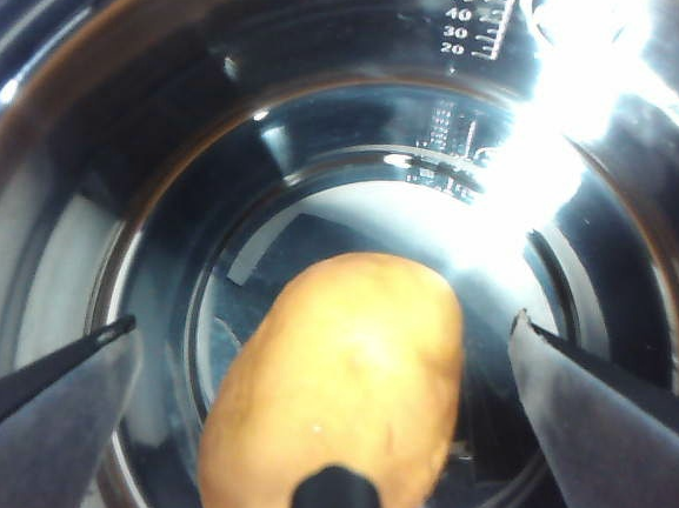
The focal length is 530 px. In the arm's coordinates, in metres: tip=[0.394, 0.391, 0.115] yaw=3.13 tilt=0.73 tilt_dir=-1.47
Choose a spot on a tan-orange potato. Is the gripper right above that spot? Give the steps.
Tan-orange potato: pixel (345, 376)
Going straight down, the gripper lands at: (326, 330)
Error right in the image ≈ 0.006 m
Error up in the image ≈ -0.013 m
Image right, in the arm's axes = (cos(yaw), sin(yaw)) = (cos(3.13), sin(3.13)) = (-1.000, 0.012)
Image up, in the arm's axes = (-sin(yaw), cos(yaw)) = (-0.012, -1.000)
Move = error right × image right + error up × image up = 0.006 × (-1.000, 0.012) + (-0.013) × (-0.012, -1.000) = (-0.006, 0.013) m
Target = tip + move = (0.394, 0.391) + (-0.006, 0.013) = (0.388, 0.404) m
Distance to move = √((-0.006)² + 0.013²) = 0.014 m
Lined up (within 0.02 m)? 0.014 < 0.02, so yes
